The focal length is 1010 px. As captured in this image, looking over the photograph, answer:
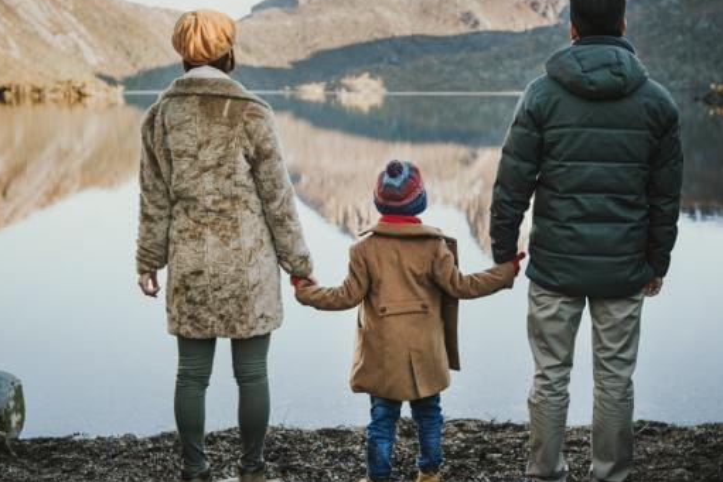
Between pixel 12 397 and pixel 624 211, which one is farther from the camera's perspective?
pixel 12 397

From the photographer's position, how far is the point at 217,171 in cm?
508

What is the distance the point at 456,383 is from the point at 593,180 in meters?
4.97

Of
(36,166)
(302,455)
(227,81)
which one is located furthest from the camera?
(36,166)

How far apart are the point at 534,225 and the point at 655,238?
0.65 meters

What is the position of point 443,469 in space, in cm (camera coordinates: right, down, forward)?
(55, 154, 678)

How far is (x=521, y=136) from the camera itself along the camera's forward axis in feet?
16.9

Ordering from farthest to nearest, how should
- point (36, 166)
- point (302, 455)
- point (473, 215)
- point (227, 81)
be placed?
point (36, 166), point (473, 215), point (302, 455), point (227, 81)

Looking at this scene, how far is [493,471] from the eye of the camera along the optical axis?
6.74 m

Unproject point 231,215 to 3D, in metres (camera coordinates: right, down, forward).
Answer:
(-0.66, -0.13, 5.11)

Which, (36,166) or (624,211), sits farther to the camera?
(36,166)

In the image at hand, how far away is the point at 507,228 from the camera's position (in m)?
5.27

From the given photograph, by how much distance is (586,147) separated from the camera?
5.11 metres

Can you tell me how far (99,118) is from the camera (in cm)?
7372

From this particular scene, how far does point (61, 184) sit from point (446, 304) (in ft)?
83.1

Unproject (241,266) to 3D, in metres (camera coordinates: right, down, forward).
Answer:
(-0.61, 0.13, 5.11)

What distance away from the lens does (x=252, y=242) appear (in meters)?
5.14

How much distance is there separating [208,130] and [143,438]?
3.41 metres

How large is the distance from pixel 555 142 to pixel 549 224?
434 millimetres

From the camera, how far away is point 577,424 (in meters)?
8.44

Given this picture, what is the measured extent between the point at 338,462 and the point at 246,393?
1.94m

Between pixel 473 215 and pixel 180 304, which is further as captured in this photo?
pixel 473 215

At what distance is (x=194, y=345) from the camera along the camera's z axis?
205 inches
